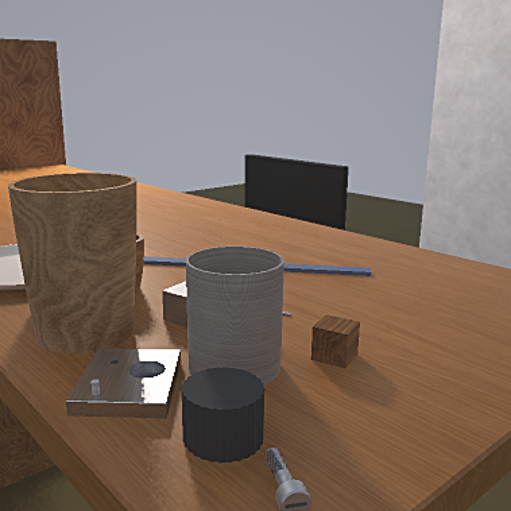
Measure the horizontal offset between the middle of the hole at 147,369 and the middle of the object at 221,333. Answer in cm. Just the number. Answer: 6
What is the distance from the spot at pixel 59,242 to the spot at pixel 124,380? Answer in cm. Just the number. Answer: 11
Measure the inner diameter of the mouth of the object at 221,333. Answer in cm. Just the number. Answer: 6
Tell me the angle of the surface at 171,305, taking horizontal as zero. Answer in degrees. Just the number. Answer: 90
